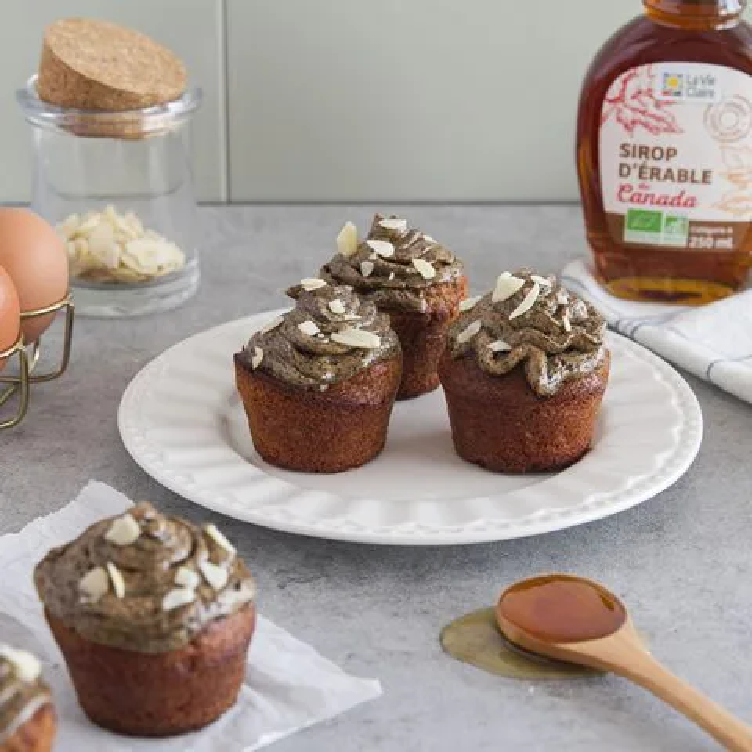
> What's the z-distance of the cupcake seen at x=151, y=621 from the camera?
28.3 inches
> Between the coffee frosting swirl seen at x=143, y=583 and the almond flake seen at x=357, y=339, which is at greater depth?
the almond flake
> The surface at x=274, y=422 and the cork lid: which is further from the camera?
the cork lid
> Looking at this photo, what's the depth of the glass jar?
42.5 inches
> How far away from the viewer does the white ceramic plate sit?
35.8 inches
